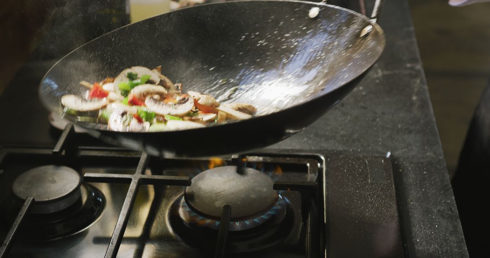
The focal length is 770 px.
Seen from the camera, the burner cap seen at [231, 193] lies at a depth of 78cm.
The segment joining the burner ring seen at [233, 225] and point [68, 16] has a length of 27cm.
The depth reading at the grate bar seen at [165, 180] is 79cm.
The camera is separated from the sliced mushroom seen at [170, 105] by 77cm.
